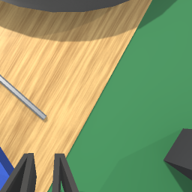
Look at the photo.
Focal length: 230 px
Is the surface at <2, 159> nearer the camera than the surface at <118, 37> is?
Yes
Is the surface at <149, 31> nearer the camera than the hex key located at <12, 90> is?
No
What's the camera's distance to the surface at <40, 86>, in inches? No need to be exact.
The distance between the lens and the surface at <40, 86> is 5 inches.
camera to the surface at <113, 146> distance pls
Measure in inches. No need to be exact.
As far as I can tell, the surface at <113, 146> is 5 inches from the camera.
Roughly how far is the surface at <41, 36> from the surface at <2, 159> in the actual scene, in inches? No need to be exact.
The distance separating the surface at <41, 36> and the surface at <2, 159> is roughly 3 inches.
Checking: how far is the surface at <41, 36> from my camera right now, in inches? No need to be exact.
Along the camera's viewing axis, the surface at <41, 36> is 5 inches out.
